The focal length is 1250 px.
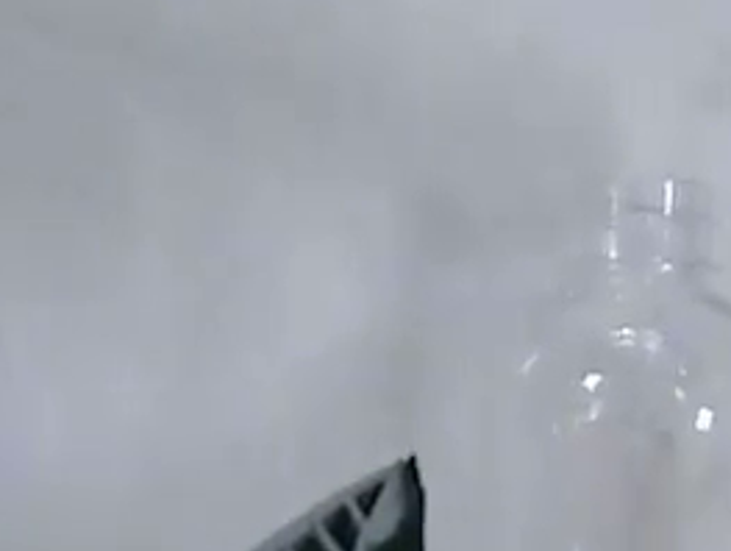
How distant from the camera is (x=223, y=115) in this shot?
0.667 feet

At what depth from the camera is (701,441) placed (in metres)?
0.192

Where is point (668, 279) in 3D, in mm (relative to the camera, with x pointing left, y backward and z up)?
(-49, -197, -1)

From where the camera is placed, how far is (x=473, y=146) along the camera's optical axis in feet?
0.659

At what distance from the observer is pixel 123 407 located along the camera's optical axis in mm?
198

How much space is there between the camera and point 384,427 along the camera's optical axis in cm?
19.6

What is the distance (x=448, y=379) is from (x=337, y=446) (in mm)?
20

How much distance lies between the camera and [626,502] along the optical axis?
0.191 meters

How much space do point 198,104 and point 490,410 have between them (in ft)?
0.219

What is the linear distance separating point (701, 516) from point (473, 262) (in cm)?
5.4

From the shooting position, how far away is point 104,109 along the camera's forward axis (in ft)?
0.671

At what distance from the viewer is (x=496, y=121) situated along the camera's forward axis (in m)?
0.201

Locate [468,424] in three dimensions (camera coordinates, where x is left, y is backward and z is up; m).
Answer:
(-0.016, -0.196, -0.023)

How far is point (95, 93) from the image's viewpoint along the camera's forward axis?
0.674ft

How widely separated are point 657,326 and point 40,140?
101mm

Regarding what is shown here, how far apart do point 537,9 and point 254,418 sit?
8.0cm

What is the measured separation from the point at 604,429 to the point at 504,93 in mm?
56

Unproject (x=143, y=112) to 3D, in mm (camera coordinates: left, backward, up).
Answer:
(35, -204, 26)
